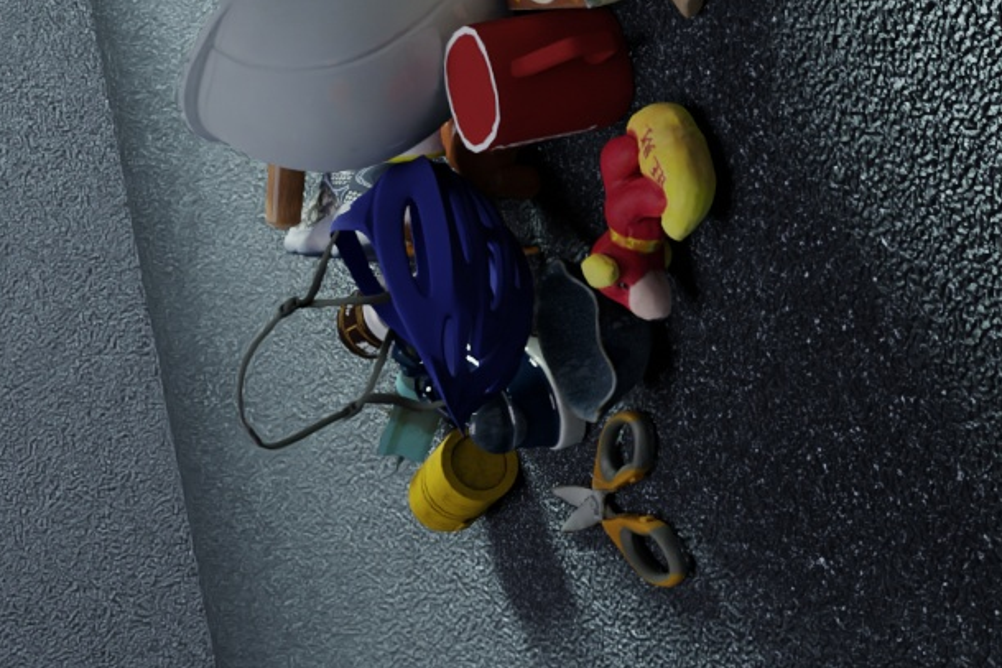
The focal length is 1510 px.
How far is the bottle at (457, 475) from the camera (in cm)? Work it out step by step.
Edges: (510, 452), (444, 532)
Physical size ≈ 9.4 cm
Apparent size = √((510 − 444)² + (532 − 452)²) = 104 px
Distance = focal length × physical size ÷ apparent size = 1510 × 9.4 ÷ 104 = 136.5 cm
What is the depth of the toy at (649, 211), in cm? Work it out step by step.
Edges: (685, 107), (612, 301)
Physical size ≈ 12.8 cm
Apparent size = √((685 − 612)² + (301 − 107)²) = 207 px
Distance = focal length × physical size ÷ apparent size = 1510 × 12.8 ÷ 207 = 93.4 cm
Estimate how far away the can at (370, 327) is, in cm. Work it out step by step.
Edges: (341, 304), (374, 357)
Physical size ≈ 6.0 cm
Apparent size = √((374 − 341)² + (357 − 304)²) = 62 px
Distance = focal length × physical size ÷ apparent size = 1510 × 6.0 ÷ 62 = 146.1 cm
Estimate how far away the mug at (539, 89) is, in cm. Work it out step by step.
Edges: (445, 94), (629, 55)
Physical size ≈ 12.1 cm
Apparent size = √((629 − 445)² + (94 − 55)²) = 188 px
Distance = focal length × physical size ÷ apparent size = 1510 × 12.1 ÷ 188 = 97.2 cm
